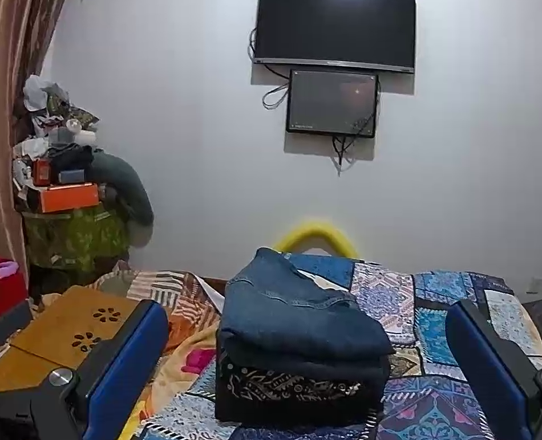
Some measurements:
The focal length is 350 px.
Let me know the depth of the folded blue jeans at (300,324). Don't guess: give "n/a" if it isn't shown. The folded blue jeans at (300,324) sits 44.2 centimetres from the camera.
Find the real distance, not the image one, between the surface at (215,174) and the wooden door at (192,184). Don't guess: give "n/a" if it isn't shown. n/a
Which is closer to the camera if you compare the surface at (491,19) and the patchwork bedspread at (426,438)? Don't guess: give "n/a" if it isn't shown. Looking at the surface at (491,19) and the patchwork bedspread at (426,438), the camera sits closer to the patchwork bedspread at (426,438).
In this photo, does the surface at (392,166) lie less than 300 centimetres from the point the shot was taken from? yes
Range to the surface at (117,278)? The distance between the lens and the surface at (117,278) is 112.3 centimetres.
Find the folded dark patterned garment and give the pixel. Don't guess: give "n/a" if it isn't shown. (295,389)
